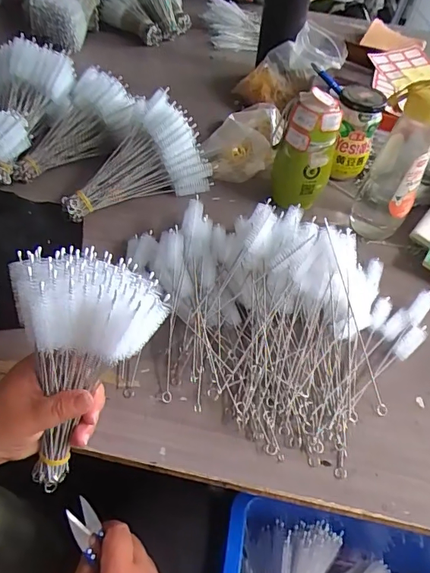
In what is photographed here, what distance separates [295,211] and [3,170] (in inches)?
14.85

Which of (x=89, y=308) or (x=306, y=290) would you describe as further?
(x=306, y=290)

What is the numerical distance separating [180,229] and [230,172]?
18.9cm

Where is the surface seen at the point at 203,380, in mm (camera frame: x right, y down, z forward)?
(-11, 93, 437)

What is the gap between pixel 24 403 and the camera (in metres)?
0.34

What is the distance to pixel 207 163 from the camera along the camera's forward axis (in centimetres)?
61.9

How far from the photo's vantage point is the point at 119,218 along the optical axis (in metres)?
0.59

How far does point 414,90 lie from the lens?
0.47m

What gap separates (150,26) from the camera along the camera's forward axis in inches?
33.47

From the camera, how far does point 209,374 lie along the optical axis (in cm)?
43.6

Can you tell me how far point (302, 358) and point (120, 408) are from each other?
0.618 ft

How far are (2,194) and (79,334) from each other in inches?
14.57

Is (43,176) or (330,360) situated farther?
(43,176)

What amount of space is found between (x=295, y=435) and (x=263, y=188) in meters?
0.37

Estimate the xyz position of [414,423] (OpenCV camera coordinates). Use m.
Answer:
(0.199, 0.137, 0.441)

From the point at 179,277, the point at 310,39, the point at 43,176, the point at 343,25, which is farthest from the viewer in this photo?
the point at 343,25

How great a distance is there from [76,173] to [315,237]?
352 mm

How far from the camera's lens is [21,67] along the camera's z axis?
56.6 cm

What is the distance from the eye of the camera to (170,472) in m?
0.40

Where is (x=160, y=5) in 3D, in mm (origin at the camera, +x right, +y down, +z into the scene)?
(-105, -541, 849)

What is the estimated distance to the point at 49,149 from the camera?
612mm

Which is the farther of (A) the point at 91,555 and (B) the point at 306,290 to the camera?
(B) the point at 306,290

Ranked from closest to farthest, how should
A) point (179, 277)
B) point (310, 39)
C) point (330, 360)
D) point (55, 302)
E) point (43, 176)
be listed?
point (55, 302), point (330, 360), point (179, 277), point (43, 176), point (310, 39)
